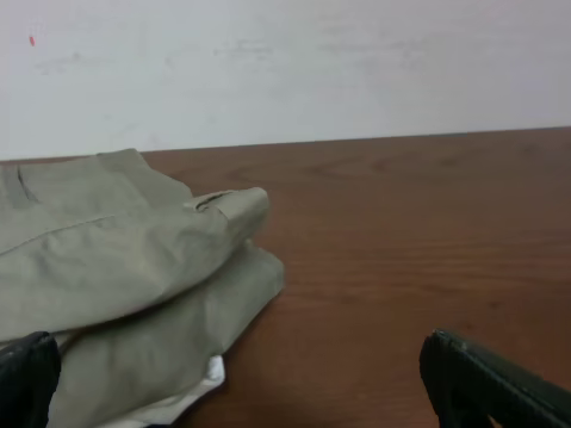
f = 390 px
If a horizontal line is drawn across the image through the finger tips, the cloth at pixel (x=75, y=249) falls above it.
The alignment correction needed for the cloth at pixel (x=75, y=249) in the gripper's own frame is 3.0 inches left and 0.9 inches down.
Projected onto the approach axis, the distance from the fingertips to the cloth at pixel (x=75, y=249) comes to 3.3 inches.
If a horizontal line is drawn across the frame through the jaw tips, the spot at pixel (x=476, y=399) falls below it.
